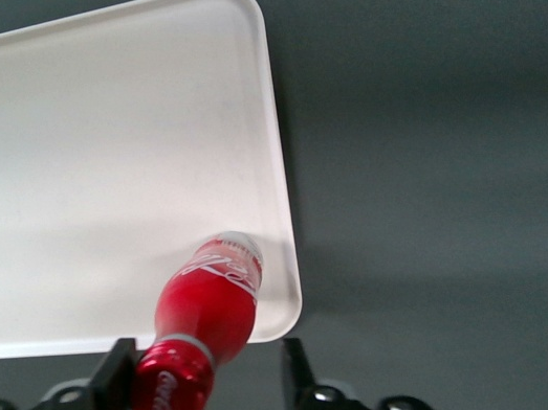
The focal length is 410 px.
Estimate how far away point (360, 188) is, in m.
0.29
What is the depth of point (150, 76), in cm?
30.5
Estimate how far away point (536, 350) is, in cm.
29.0
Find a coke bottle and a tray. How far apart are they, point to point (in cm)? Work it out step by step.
Coke bottle: at (209, 305), depth ~ 17.2 cm
Tray: at (78, 176), depth ~ 32.6 cm
Offset in the image plane ~ 13.4 cm
Depth offset = 32.6 - 17.2 = 15.4 cm
Total distance = sqrt(offset in the image plane**2 + depth offset**2) = sqrt(13.4**2 + 15.4**2) = 20.4 cm
